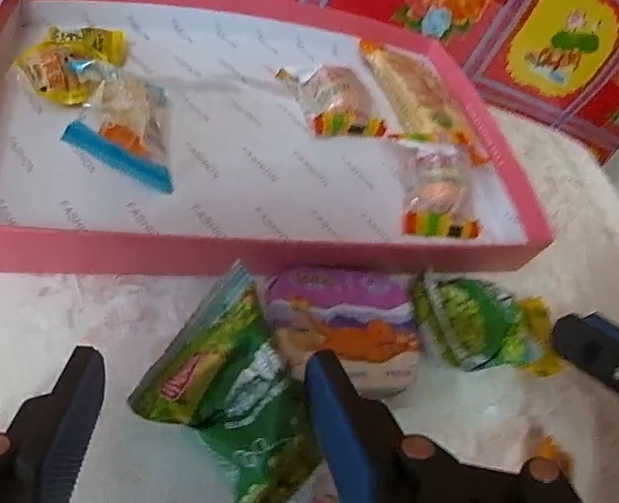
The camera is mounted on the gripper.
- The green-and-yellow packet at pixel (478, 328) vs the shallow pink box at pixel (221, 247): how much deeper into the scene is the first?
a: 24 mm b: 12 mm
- a
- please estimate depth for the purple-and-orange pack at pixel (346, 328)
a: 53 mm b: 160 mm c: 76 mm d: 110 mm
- b
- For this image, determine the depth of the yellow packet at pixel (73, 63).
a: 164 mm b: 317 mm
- a
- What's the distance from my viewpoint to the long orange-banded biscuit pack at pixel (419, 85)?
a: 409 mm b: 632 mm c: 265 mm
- c
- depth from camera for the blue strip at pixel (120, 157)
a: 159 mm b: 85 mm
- a
